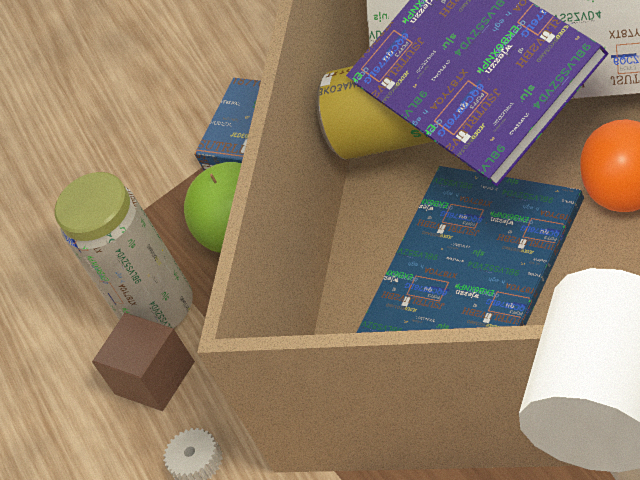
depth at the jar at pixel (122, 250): 6.2 ft
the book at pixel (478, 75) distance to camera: 6.0 ft
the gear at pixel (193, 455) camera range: 6.2 ft
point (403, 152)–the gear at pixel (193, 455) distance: 1.1 ft
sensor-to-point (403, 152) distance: 6.6 ft
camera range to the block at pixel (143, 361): 6.3 ft
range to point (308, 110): 6.4 ft
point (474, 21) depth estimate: 6.1 ft
